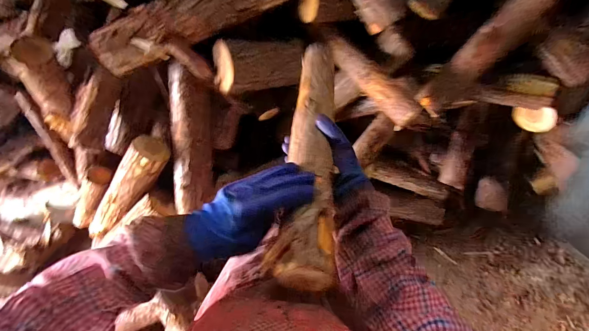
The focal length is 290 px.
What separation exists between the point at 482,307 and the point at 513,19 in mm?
1211

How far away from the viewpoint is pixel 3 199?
1378mm

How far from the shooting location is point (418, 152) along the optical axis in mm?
1100

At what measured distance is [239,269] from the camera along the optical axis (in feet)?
1.620

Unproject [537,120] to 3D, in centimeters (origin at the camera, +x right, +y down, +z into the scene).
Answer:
(73.2, -13.5, 87.0)

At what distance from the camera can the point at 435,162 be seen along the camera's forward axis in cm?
109.9

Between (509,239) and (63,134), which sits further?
(509,239)

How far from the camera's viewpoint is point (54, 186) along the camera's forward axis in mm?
1302

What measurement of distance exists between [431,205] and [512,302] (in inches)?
24.10

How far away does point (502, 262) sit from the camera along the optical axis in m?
1.259

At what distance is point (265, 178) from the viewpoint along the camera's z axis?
37.6 cm

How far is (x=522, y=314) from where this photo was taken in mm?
1290

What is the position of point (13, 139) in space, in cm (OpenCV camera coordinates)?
(-123.4, -11.6, 126.9)

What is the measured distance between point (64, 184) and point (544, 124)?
185.2 centimetres

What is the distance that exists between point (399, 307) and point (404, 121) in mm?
508

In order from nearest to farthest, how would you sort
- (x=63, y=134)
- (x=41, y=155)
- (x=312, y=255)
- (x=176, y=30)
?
(x=312, y=255) < (x=176, y=30) < (x=63, y=134) < (x=41, y=155)

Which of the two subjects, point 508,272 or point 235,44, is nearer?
point 235,44

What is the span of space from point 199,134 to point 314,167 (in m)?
0.600

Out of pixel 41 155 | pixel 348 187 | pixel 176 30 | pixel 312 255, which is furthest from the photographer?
pixel 41 155

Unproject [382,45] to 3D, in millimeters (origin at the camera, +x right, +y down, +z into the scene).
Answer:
(234, -319, 771)

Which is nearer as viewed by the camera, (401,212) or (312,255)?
(312,255)

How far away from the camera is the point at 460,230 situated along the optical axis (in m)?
1.234

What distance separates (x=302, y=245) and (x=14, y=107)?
150.2 cm
